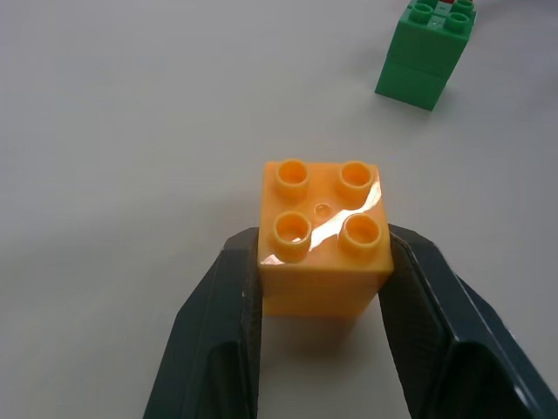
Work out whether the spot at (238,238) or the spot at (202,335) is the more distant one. the spot at (238,238)
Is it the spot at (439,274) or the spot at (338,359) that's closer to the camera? the spot at (439,274)
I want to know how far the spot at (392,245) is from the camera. roughly 8.2 cm
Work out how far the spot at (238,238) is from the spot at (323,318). roughly 3.7 cm
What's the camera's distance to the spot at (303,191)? roughly 8.8 cm
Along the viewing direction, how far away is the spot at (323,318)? roughly 10.2 cm
